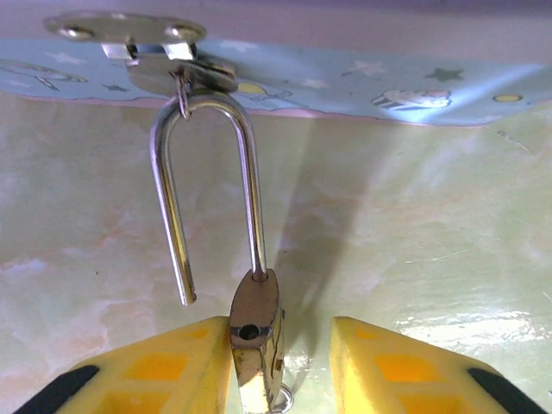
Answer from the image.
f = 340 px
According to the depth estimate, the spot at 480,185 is 104mm from the camera.
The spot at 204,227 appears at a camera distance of 116mm.
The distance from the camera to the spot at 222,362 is 87mm.
